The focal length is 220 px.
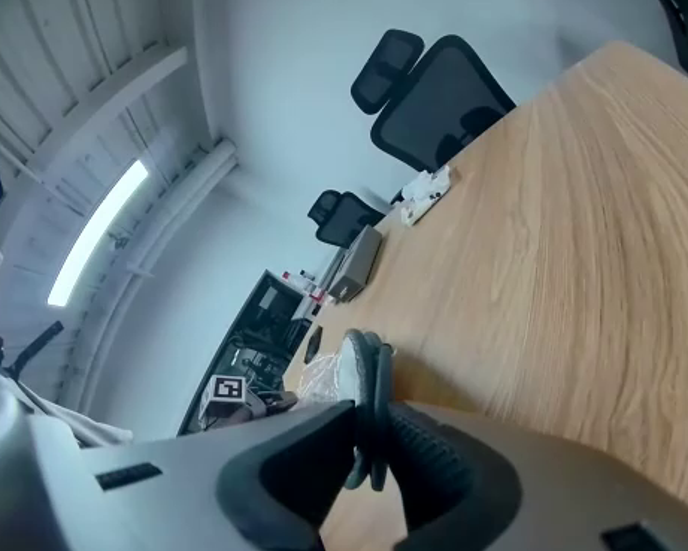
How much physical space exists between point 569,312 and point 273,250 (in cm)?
305.3

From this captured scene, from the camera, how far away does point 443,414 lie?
7.8 centimetres

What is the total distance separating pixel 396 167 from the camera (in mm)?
1603

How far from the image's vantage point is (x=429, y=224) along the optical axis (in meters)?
0.439

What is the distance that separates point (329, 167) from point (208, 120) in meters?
1.392

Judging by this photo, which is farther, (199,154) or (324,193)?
(199,154)

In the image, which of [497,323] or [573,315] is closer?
[573,315]

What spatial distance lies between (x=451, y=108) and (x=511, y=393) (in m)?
0.949

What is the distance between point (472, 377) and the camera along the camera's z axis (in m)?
0.155

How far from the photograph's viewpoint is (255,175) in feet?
8.572

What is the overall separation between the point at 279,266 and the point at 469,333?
292.3 cm

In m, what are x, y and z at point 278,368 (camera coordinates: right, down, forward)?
(-0.895, 1.217, 2.843)

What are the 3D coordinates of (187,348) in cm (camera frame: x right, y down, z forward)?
(-192.7, 84.9, 242.7)

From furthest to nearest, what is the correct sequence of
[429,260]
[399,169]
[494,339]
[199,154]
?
[199,154] → [399,169] → [429,260] → [494,339]

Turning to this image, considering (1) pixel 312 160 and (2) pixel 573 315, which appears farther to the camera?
(1) pixel 312 160

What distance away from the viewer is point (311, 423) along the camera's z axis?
77 millimetres

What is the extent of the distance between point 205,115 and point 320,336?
2.507 metres

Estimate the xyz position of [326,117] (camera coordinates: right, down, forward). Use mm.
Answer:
(-154, -1170, 1516)

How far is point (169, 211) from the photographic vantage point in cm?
205.4

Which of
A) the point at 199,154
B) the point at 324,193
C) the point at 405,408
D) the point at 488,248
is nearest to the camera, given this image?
the point at 405,408

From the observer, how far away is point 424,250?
38.8 centimetres

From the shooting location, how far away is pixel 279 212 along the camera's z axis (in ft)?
9.555

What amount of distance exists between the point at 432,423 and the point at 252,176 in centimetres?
314.2
